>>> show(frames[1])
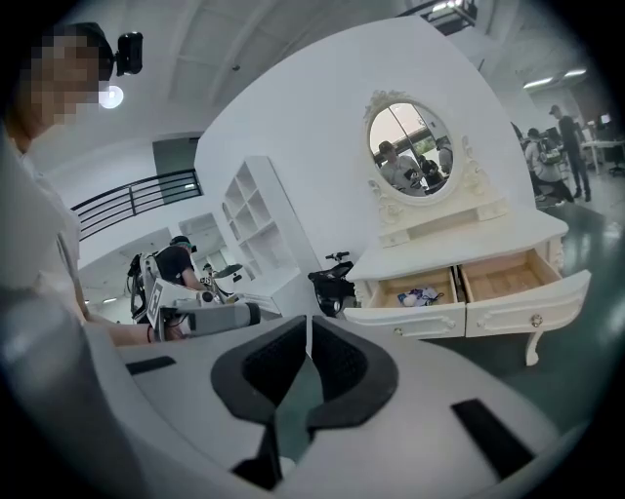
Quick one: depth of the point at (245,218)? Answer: 1.71 meters
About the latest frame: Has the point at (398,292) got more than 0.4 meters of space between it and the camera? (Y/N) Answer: Y
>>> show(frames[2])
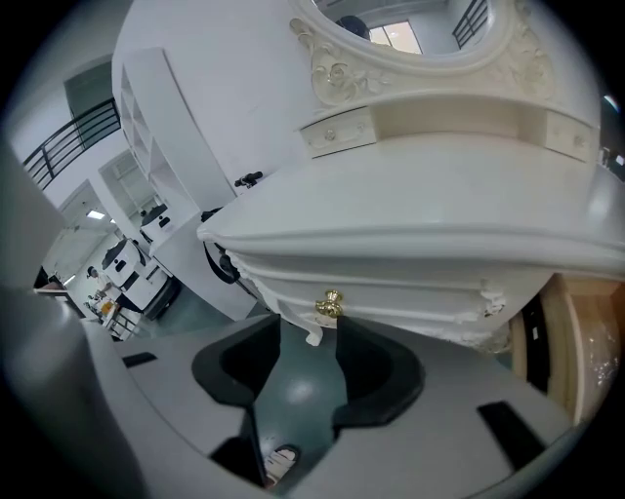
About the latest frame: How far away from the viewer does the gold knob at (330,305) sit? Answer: 0.15 meters
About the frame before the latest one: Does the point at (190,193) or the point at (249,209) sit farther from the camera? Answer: the point at (190,193)
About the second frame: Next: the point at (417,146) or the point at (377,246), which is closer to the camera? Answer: the point at (377,246)
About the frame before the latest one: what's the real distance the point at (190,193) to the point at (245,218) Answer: 2.38 meters
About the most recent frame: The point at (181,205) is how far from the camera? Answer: 1.09 meters
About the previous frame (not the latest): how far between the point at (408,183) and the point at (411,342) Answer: 0.93 meters
